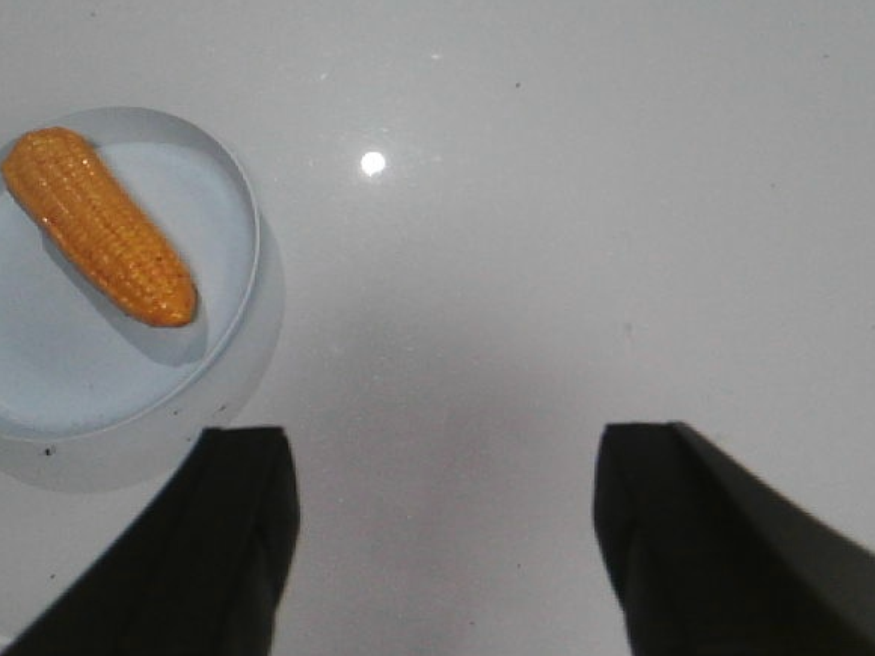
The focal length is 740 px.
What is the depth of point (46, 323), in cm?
38.7
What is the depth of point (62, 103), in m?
0.44
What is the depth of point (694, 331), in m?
0.35
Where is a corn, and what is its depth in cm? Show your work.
Location: (55, 174)
Edge pixels: (23, 137), (183, 324)
Size in pixels = √((183 − 23)² + (324 − 137)²) = 246 px
Real size ≈ 12.8 cm
Depth = focal length × real size ÷ size in pixels = 740 × 12.8 ÷ 246 = 38.5 cm
